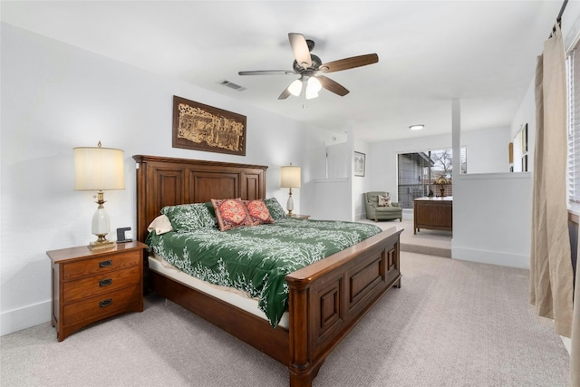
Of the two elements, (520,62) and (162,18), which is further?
(520,62)

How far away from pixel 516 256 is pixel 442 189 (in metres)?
2.51

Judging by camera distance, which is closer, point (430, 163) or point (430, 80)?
point (430, 80)

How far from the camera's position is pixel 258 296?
167cm

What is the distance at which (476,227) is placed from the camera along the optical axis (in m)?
3.96

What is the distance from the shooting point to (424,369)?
166cm

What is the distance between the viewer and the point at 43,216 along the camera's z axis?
2.36m

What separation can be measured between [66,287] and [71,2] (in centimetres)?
214

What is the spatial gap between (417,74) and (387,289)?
2.51 meters

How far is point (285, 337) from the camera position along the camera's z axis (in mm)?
1552

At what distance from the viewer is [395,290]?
2.90 m

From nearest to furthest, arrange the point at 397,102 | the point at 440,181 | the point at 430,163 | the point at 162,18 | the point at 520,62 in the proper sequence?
the point at 162,18 → the point at 520,62 → the point at 397,102 → the point at 440,181 → the point at 430,163

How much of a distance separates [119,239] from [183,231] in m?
0.62

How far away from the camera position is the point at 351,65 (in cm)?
224

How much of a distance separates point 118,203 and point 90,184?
64 centimetres

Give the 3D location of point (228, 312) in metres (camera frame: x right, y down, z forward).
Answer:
(-0.44, 0.85, 1.91)

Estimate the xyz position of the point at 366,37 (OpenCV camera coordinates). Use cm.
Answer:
(69, -139, 238)

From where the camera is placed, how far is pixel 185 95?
3.44 meters

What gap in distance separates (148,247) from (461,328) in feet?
9.78

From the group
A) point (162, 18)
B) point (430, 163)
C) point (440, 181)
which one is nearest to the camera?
point (162, 18)

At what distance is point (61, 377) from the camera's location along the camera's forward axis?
1.63m

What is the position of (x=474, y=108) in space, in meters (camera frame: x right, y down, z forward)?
(3.24, -1.50, 4.68)

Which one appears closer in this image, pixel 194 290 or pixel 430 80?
pixel 194 290
